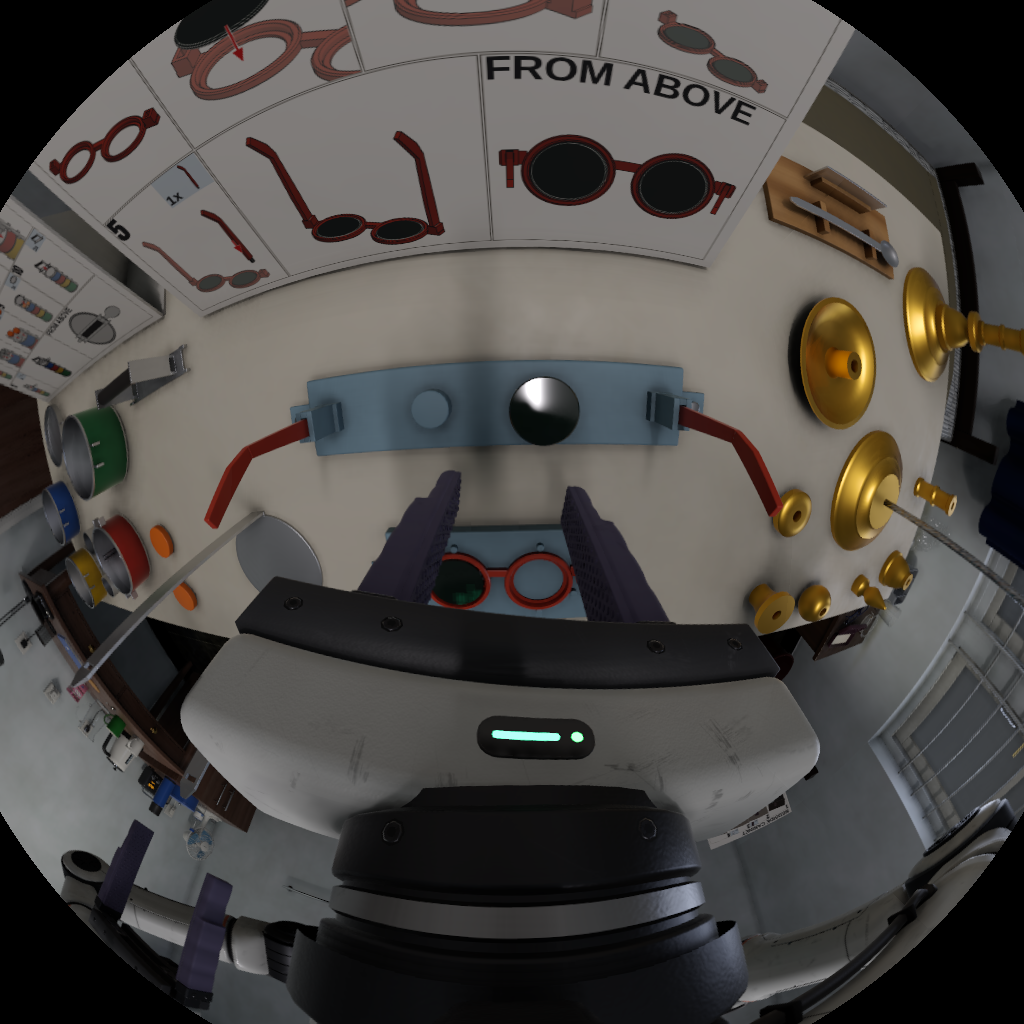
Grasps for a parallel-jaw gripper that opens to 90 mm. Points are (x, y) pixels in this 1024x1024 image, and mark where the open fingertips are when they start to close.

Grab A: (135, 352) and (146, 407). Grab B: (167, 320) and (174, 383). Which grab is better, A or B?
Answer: A

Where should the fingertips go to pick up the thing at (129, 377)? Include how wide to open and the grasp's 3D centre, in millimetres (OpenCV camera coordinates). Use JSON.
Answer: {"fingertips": [[132, 354], [140, 410]], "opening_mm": 59, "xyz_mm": [-358, -124, 188]}

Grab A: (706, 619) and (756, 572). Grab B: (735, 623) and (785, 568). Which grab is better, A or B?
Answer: B

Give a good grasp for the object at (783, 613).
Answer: [[739, 620], [784, 575]]

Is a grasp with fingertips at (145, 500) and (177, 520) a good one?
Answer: No

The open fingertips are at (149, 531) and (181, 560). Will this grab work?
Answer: Yes

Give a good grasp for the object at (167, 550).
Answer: [[153, 517], [176, 561]]

